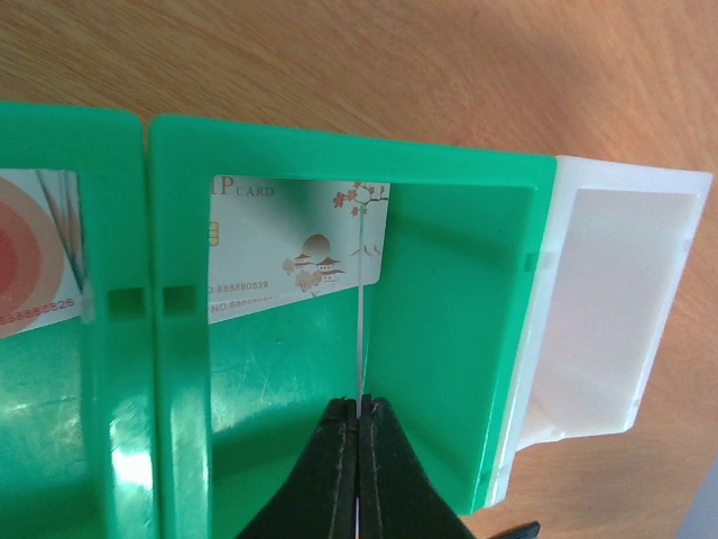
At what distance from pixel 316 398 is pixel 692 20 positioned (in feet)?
1.14

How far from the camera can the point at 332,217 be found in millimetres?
180

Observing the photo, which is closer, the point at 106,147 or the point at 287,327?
the point at 106,147

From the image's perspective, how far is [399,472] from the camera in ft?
0.20

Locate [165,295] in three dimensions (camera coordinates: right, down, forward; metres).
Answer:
(-0.037, 0.006, 0.085)

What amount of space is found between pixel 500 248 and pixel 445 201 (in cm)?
3.1

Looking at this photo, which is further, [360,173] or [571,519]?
[571,519]

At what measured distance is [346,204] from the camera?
18.2 centimetres

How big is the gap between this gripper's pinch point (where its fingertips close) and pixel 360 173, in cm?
5.6

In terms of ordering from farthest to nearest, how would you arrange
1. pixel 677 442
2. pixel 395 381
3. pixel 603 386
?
pixel 677 442 → pixel 603 386 → pixel 395 381

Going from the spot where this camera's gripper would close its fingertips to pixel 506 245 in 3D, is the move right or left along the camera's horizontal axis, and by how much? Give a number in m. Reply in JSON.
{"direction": "right", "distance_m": 0.050}

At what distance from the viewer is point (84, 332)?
0.15m

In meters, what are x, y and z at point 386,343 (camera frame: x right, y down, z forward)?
(0.015, 0.037, 0.210)

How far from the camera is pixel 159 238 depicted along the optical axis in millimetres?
81

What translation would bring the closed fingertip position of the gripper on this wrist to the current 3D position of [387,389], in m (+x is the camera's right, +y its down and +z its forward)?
(0.015, 0.026, 0.118)

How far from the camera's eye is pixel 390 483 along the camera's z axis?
60 millimetres

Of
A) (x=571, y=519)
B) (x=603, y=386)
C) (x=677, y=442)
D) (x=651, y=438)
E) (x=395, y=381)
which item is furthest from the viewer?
(x=677, y=442)

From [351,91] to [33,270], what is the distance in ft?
0.43

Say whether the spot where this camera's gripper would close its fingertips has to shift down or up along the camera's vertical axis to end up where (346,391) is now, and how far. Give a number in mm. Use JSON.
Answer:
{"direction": "down", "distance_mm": 30}

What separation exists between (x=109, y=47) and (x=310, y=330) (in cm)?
12.9

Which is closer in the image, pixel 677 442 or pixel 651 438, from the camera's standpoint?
pixel 651 438

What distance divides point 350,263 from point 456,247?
0.157ft

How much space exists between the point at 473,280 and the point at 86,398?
0.15 metres

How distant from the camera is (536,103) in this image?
240 millimetres

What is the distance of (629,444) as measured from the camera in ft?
1.55

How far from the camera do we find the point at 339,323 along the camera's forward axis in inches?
8.17

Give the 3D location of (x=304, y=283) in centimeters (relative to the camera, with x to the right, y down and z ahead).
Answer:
(-2.1, 0.7, 18.4)
